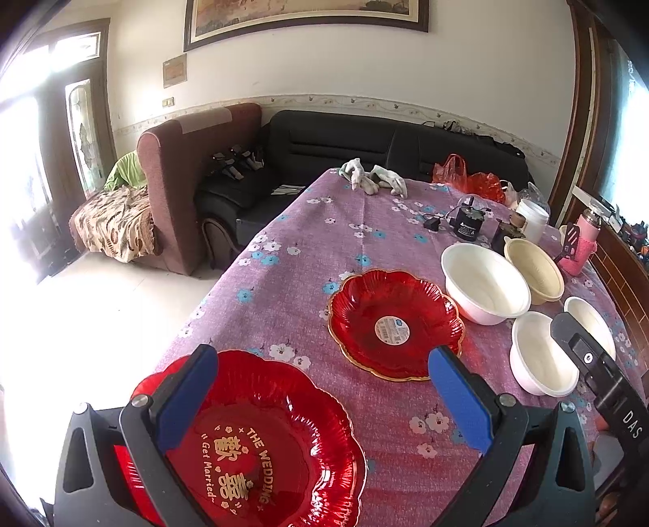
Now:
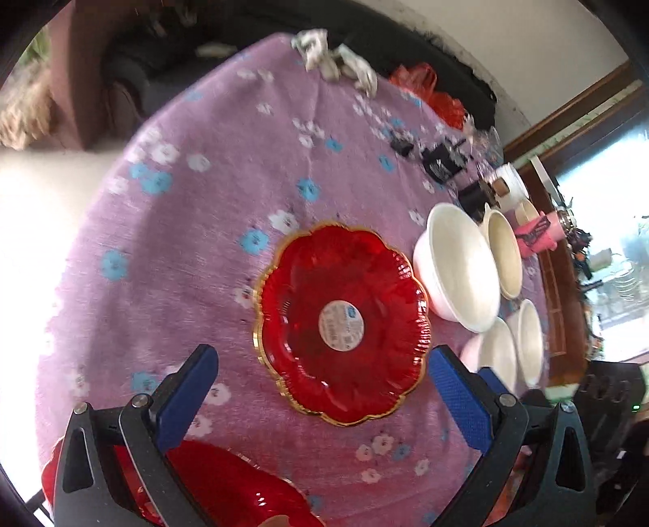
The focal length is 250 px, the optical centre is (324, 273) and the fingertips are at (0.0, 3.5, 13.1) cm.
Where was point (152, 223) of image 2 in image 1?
[268, 278]
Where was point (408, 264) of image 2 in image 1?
[438, 289]
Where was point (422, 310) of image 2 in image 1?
[453, 317]
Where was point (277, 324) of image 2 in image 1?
[343, 324]
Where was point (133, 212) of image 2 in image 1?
[256, 273]
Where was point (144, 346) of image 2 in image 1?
[258, 335]
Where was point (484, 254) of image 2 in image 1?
[506, 269]
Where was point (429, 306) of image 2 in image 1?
[460, 314]
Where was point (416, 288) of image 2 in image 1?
[446, 304]
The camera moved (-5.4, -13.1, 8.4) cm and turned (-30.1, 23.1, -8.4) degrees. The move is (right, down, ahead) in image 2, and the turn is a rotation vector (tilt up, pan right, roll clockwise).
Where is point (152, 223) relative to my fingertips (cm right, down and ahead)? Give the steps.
In image 1: (268, 278)
Lens distortion: too large to triangulate
Estimated depth ≈ 15.3 cm
Right of the camera ≈ -13.0 cm
Down from the camera ≈ -3.8 cm
Offset = (right, down, depth) - fingertips = (-13.0, -3.8, 15.3) - (0.0, 3.5, 13.1) = (-13.0, -7.3, 2.2) cm
Between the fingers? no
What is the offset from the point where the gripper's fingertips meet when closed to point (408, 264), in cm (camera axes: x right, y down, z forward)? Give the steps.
In image 1: (438, 289)
Lens distortion: small
Without the rotation = (438, 289) rotated by (30.1, -23.1, 8.4) degrees = (340, 163)
Parallax in y = 163 - 264 = -101 px
Pixels from centre = 163 - 273 = -110 px
Depth = (focal length · move down - pixels from centre · move ahead) / parallax = (250 · (-13.1) - (-110) · 8.4) / (-101) = (-3275 - (-924)) / (-101) = -2351 / (-101) = 23.3 cm
Right of the camera ≈ 8.2 cm
Down from the camera ≈ -0.8 cm
Offset = (right, down, depth) - fingertips = (8.2, -0.8, 23.3) - (0.0, 3.5, 13.1) = (8.2, -4.3, 10.2) cm
Between the fingers? no
